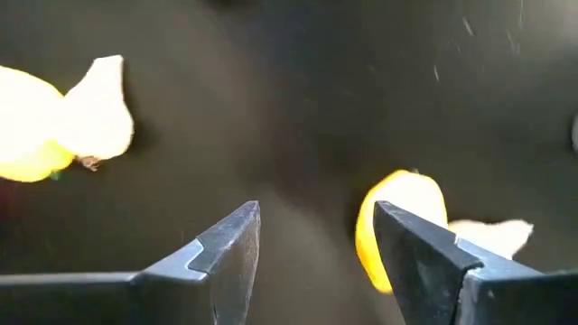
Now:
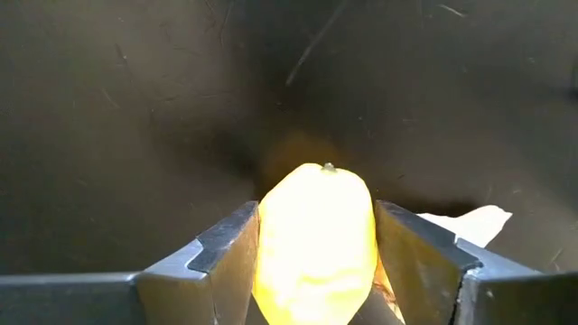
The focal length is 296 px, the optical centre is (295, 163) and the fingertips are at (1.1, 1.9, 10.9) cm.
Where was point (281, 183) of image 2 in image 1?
[382, 183]
